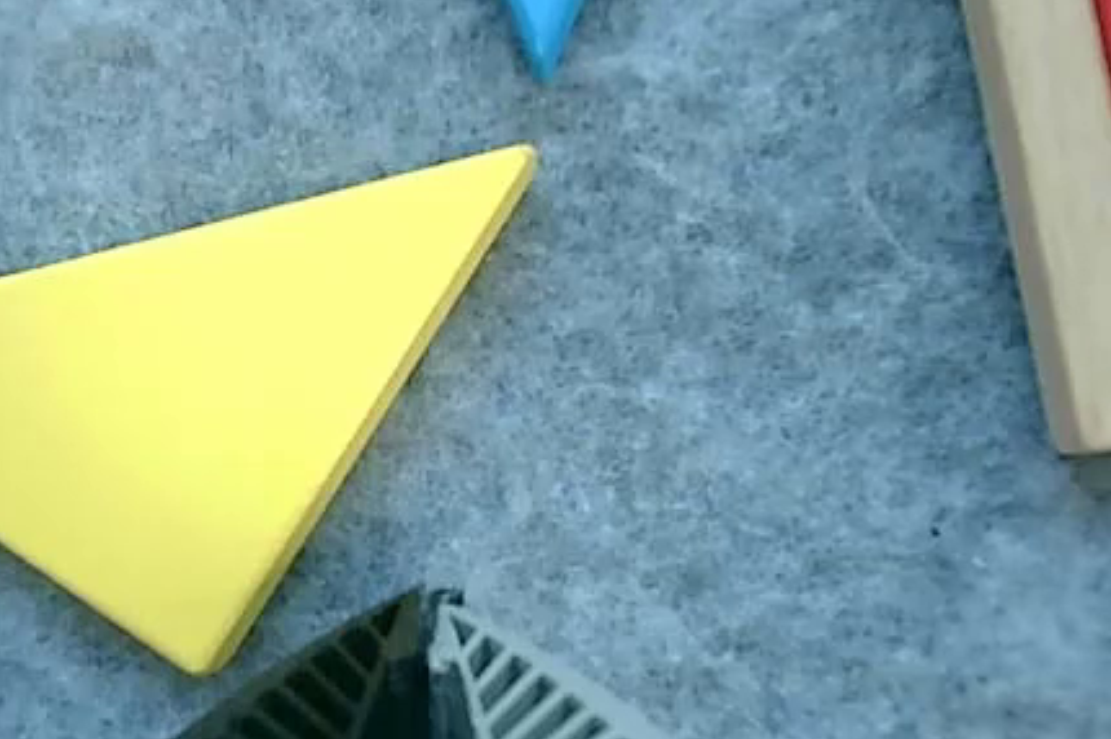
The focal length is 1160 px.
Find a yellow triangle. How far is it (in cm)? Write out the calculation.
Pixel: (145, 412)
Edges: (133, 246), (235, 644)
Span in the image = √((235 - 133)² + (644 - 246)²) = 411 px
Physical span ≈ 4.4 cm
Depth = focal length · physical span / span in the image = 1160 · 4.4 / 411 = 12.4 cm
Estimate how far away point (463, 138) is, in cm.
13.1
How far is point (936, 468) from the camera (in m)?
0.124
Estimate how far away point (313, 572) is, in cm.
13.0
